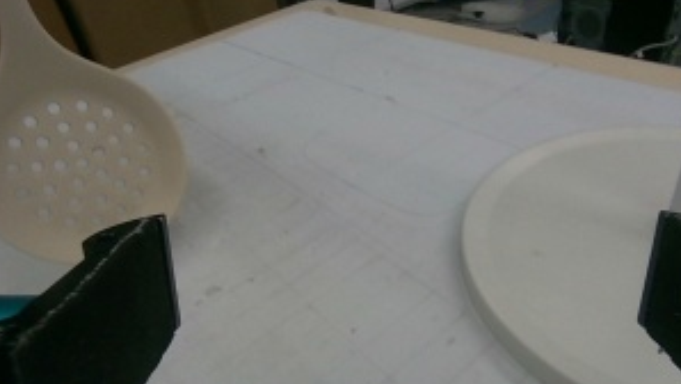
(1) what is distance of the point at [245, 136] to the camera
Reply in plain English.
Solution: From the lens, the point at [245, 136] is about 40.8 cm away.
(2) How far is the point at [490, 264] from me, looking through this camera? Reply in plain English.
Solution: Looking through the camera, the point at [490, 264] is about 22.8 cm away.
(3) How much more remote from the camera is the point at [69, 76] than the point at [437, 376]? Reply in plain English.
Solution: The front-to-back separation from the point at [437, 376] back to the point at [69, 76] is 5.8 cm.
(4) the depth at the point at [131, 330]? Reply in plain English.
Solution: From the lens, the point at [131, 330] is about 7.5 cm away.
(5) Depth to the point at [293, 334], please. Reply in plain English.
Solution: The point at [293, 334] is at a depth of 22.9 cm.
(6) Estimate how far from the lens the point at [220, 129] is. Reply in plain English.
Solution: The distance between the camera and the point at [220, 129] comes out to 42.6 cm.
